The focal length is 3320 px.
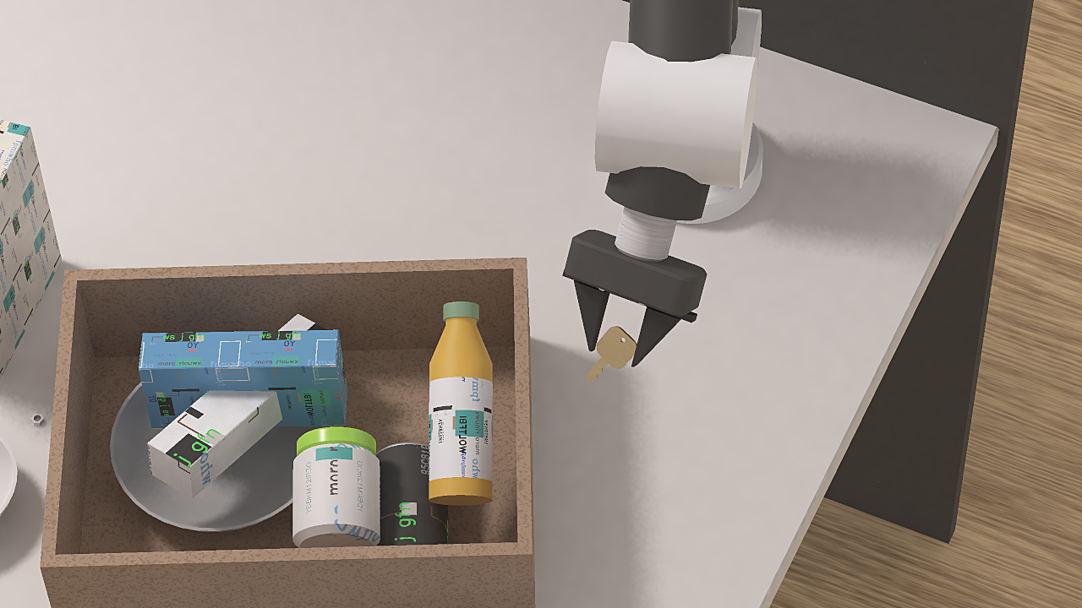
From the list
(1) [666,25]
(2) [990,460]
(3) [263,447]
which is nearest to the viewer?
(1) [666,25]

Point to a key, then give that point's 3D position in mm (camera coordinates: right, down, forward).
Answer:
(613, 351), at (55, 36, 2529)

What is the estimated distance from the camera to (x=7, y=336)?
294.1 centimetres

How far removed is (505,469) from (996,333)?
112.4 cm

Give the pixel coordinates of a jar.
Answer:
[336,489]

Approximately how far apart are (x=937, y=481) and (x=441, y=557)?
1.04m

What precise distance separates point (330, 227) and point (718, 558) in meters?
0.50

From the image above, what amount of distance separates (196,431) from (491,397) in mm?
249

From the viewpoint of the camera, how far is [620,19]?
3181mm

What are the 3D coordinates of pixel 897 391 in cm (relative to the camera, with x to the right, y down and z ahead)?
(37.6, 9.2, 350.0)

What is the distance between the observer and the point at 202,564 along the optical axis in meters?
2.70

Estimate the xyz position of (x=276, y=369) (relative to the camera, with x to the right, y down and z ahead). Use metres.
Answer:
(-0.222, 0.055, 2.796)

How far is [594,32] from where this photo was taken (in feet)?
10.41

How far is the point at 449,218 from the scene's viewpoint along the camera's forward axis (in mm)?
3046

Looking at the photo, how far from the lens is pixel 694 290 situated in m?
2.48

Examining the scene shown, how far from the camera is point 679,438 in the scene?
2899mm

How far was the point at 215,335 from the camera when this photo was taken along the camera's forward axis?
2.82 meters

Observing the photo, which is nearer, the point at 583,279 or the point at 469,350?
the point at 583,279

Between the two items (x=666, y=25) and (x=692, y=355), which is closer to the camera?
(x=666, y=25)
